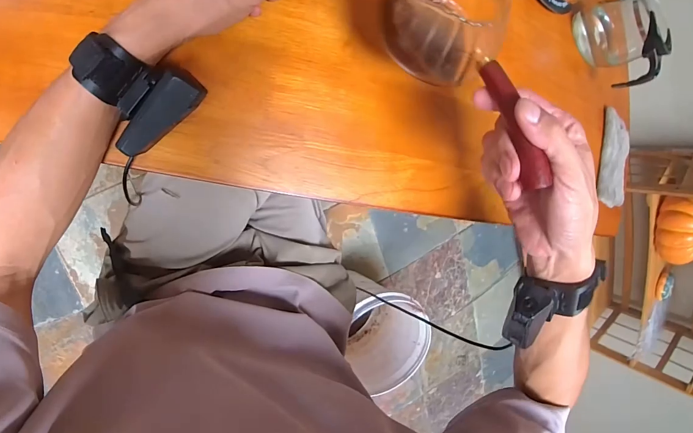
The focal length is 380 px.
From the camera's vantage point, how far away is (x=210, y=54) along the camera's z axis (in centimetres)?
25.4

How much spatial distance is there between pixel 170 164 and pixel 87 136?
0.255ft

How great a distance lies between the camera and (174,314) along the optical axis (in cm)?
33.8

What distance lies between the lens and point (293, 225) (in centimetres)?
48.7

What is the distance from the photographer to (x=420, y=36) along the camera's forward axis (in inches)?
8.82

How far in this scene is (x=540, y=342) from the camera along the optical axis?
30.5 centimetres

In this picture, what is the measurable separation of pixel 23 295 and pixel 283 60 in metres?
0.278

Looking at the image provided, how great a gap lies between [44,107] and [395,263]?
3.732 feet

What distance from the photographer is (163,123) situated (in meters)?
0.221

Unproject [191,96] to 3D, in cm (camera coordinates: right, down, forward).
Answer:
(-9.8, -7.7, 21.7)

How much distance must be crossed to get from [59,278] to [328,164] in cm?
98.3

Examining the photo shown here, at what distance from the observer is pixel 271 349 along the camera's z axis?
0.371m

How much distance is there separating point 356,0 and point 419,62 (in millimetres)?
115

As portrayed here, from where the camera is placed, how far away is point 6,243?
0.569 ft

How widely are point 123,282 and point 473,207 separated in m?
0.392

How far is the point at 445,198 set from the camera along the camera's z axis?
0.360 m

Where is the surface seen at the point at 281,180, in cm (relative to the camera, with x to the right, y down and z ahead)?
(-5.3, -2.9, 30.0)

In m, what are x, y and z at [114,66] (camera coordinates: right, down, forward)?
(-0.136, -0.088, 0.179)
